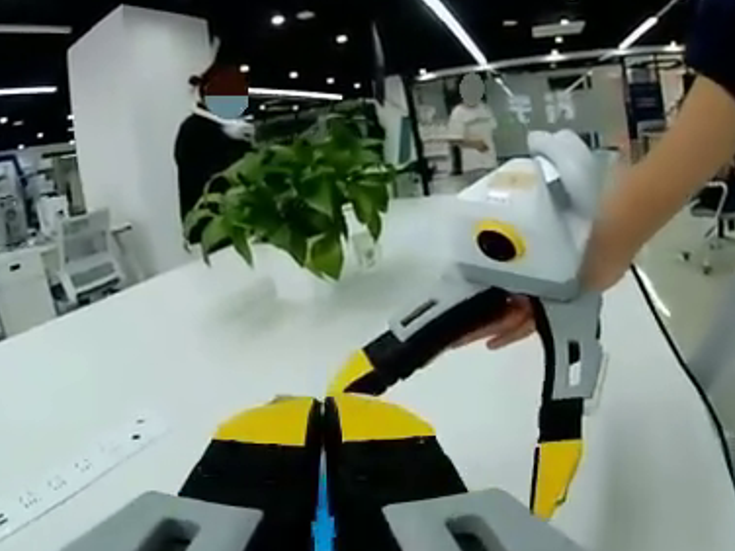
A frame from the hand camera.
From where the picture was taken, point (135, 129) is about 2.54 meters away.
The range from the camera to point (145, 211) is 2.66 meters.
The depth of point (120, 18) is 2.34 meters.
